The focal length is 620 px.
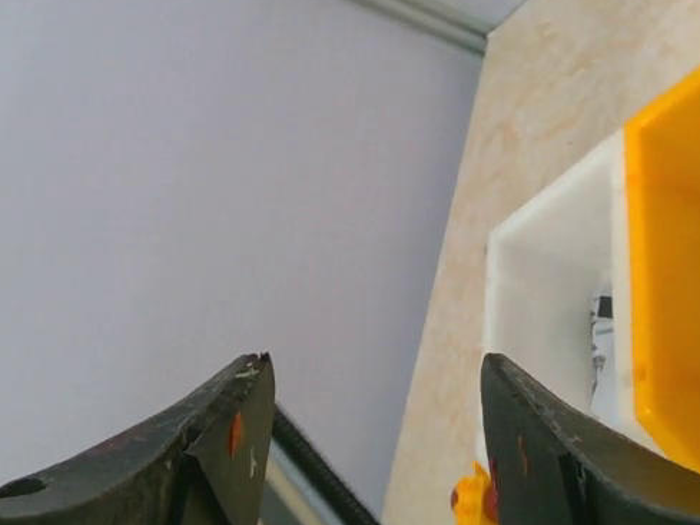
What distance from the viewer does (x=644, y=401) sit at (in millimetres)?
219

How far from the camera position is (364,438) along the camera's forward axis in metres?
0.678

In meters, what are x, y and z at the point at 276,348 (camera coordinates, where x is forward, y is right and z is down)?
(0.661, -0.076, 0.091)

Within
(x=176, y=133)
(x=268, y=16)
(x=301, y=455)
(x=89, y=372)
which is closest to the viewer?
(x=301, y=455)

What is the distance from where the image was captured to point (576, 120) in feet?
1.571

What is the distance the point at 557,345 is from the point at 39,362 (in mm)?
489

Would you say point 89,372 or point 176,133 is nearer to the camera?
point 89,372

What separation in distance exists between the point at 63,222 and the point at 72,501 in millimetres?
620

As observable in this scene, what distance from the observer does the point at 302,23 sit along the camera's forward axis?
0.722m

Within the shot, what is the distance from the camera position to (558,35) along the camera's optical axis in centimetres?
55.3

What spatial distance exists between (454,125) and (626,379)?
56.7 cm

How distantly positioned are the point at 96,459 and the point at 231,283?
583mm

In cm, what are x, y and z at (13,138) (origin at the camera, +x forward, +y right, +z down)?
(62.6, -32.7, -12.1)

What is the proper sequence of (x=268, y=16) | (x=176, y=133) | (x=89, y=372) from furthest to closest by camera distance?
(x=268, y=16) → (x=176, y=133) → (x=89, y=372)

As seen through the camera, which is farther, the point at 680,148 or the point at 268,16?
the point at 268,16

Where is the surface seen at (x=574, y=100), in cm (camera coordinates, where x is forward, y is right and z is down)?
(49.1, 18.2, -13.0)

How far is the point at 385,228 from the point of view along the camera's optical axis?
71.7 cm

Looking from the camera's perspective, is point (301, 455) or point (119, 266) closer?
point (301, 455)

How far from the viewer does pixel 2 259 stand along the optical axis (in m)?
0.609

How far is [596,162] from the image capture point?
0.298 meters

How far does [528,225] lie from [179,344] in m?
0.413

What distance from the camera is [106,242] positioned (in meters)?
0.636

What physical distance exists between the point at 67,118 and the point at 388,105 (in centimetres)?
34.5
